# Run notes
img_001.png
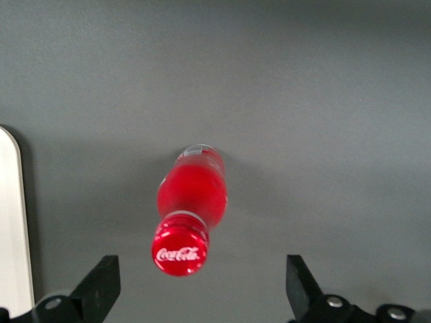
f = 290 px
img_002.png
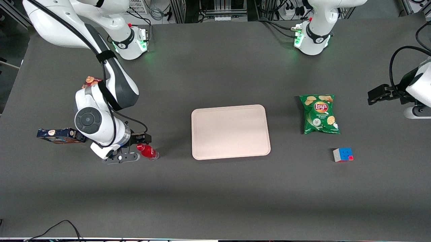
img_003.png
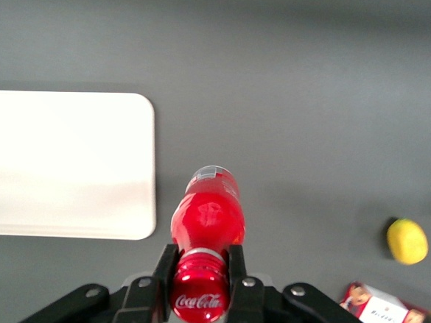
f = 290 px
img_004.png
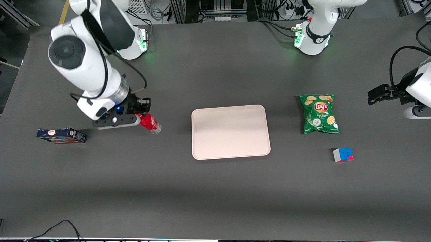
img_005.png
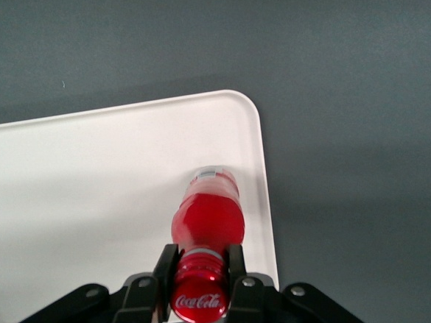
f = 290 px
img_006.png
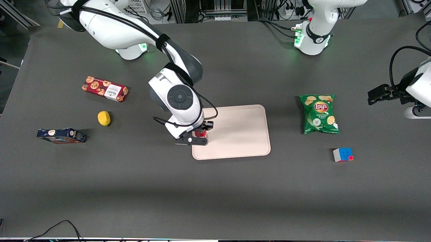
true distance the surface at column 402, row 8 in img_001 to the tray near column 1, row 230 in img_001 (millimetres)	476
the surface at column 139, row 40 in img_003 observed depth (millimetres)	459
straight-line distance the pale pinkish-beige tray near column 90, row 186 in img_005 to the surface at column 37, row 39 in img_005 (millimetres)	157
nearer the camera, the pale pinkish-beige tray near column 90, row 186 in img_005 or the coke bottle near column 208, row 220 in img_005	coke bottle
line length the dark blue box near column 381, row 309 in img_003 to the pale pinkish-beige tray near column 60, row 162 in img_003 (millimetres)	613
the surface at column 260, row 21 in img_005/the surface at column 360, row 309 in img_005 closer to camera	surface at column 260, row 21 in img_005
